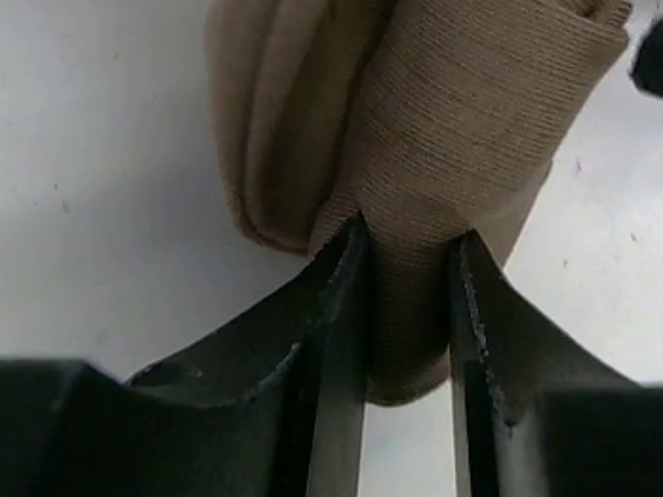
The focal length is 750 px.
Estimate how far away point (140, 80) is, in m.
0.142
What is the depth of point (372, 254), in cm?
13.4
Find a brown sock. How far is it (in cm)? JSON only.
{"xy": [410, 48], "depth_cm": 12.9}
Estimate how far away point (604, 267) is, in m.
0.234
